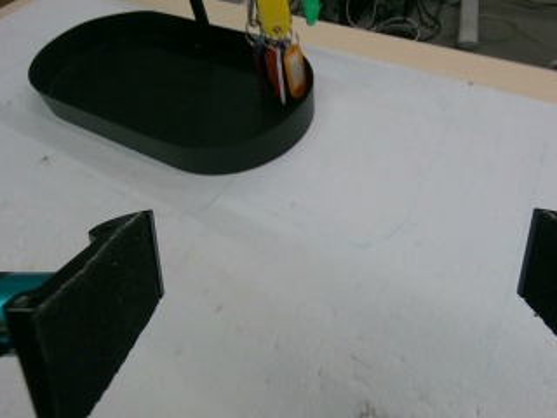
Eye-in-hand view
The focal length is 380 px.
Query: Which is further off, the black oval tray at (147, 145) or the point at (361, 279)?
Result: black oval tray at (147, 145)
